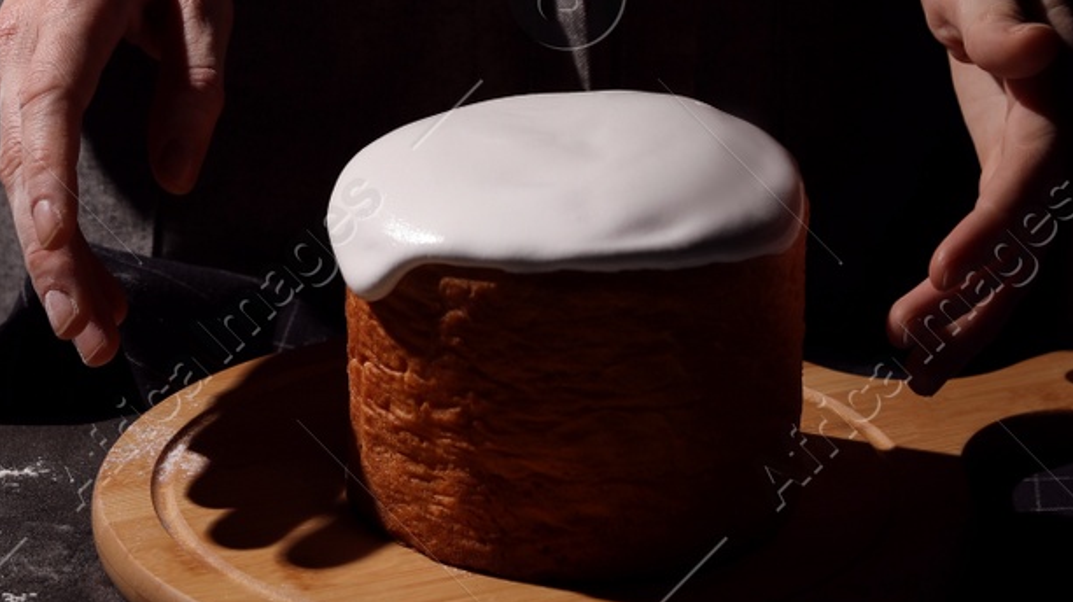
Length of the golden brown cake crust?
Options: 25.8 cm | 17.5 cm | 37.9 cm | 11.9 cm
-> 11.9 cm
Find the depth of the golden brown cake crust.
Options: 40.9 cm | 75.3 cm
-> 75.3 cm
